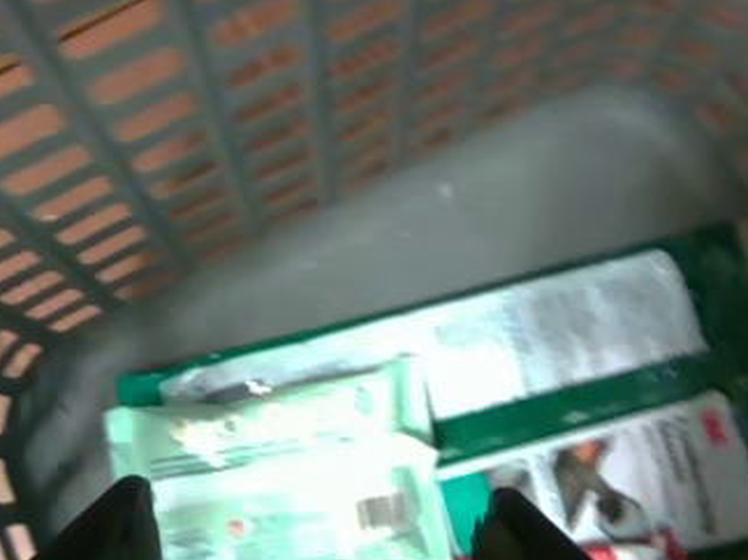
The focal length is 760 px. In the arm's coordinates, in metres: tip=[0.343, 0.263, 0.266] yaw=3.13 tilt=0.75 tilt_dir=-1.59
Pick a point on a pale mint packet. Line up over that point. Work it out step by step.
Pale mint packet: pixel (288, 470)
Spot straight below the gripper: (310, 502)
Error right in the image ≈ -0.009 m
Error up in the image ≈ 0.012 m
Image right, in the arm's axes = (cos(yaw), sin(yaw)) = (cos(3.13), sin(3.13)) = (-1.000, 0.012)
Image up, in the arm's axes = (-sin(yaw), cos(yaw)) = (-0.012, -1.000)
Move = error right * image right + error up * image up = -0.009 * (-1.000, 0.012) + 0.012 * (-0.012, -1.000) = (0.009, -0.012) m
New position = tip + move = (0.343, 0.263) + (0.009, -0.012) = (0.352, 0.251) m
Distance to move = sqrt(0.009^2 + (-0.012)^2) = 0.015 m
Already lined up (within 0.02 m)? 0.015 < 0.02, so yes
